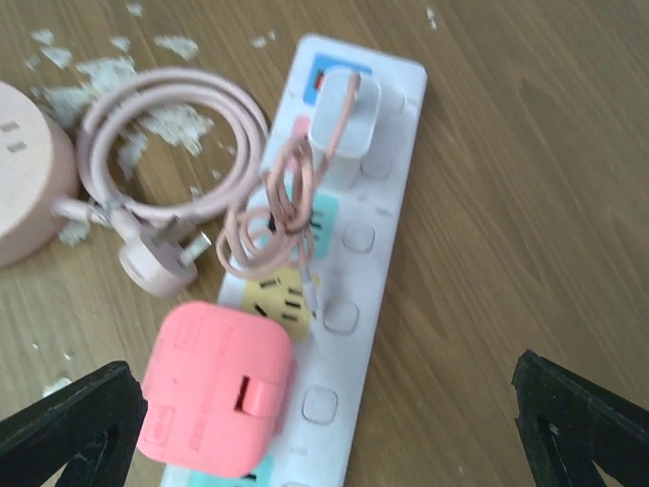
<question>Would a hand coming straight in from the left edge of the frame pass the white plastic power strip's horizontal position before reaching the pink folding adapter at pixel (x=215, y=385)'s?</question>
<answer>No</answer>
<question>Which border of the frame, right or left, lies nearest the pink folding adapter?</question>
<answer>Left</answer>
